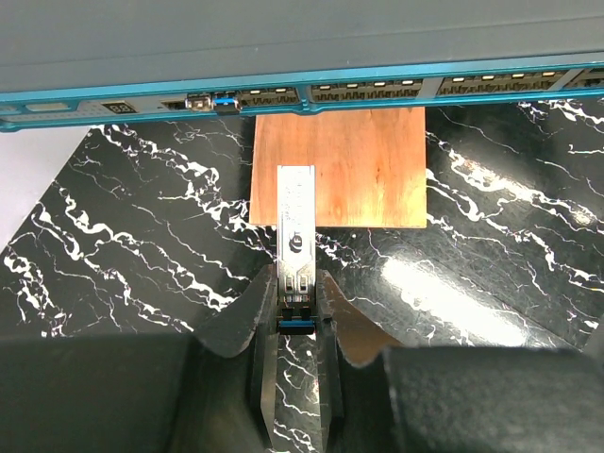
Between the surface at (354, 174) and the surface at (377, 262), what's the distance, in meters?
Around 0.115 meters.
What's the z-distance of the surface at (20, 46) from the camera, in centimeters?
I'd estimate 20.4 centimeters.
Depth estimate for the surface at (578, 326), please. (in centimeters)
41.9 centimeters, roughly.
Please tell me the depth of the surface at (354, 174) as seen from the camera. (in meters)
0.467 meters or so.
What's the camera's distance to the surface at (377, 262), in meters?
Depth: 0.458 meters.
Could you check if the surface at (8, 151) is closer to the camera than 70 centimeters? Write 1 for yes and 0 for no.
1
